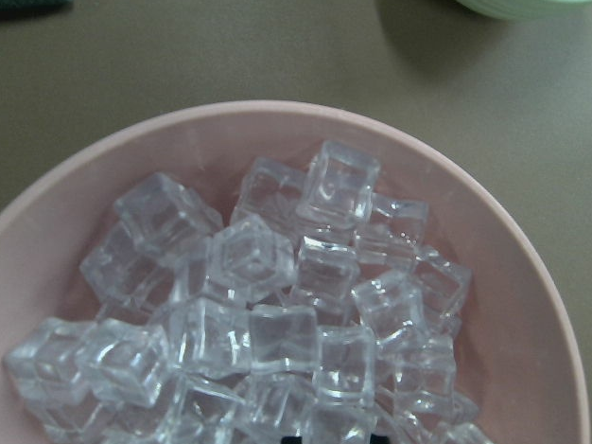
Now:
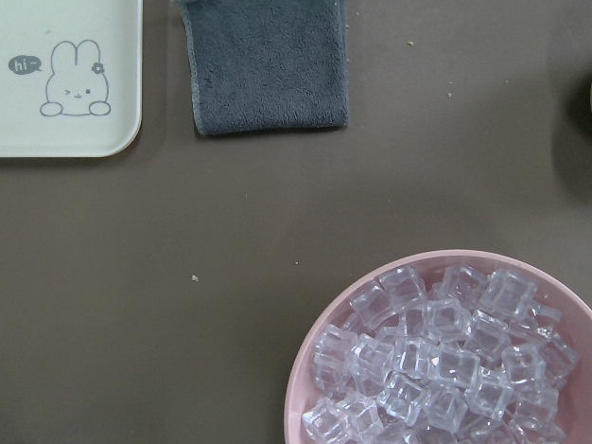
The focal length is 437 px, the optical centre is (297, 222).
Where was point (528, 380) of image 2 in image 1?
[402, 329]
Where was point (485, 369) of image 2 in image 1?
[334, 330]
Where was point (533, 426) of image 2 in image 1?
[428, 406]
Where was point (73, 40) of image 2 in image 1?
out of view
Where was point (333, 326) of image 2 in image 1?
[52, 319]
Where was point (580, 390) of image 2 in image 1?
[482, 328]
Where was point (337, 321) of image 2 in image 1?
[64, 309]
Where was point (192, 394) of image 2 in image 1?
out of view
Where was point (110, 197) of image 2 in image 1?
out of view
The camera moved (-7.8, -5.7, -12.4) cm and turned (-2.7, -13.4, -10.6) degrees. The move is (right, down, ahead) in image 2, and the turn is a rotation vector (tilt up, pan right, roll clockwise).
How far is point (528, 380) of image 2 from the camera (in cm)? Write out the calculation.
Same point in image 1: (402, 329)
Lens distortion: small
With the camera's turn undone = (402, 329) rotated by (2.7, 13.4, 10.6) degrees = (494, 344)
Shift in y = 344 - 380 = -36 px
Pixels from centre = 344 - 222 = 122 px
Depth = (focal length · move down - pixels from centre · move ahead) / shift = (437 · (-5.7) - 122 · (-12.4)) / (-36) = (-2490.9 - (-1512.8)) / (-36) = -978.1 / (-36) = 27.2 cm
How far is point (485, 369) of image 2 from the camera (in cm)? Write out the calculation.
Same point in image 1: (334, 330)
Lens distortion: small
With the camera's turn undone = (334, 330) rotated by (2.7, 13.4, 10.6) degrees = (420, 327)
Shift in x = 420 - 485 = -65 px
Pixels from centre = 420 - 297 = 123 px
Depth = (focal length · move right - pixels from centre · move ahead) / shift = (437 · (-7.8) - 123 · (-12.4)) / (-65) = (-3408.6 - (-1525.2)) / (-65) = -1883.4 / (-65) = 29.0 cm
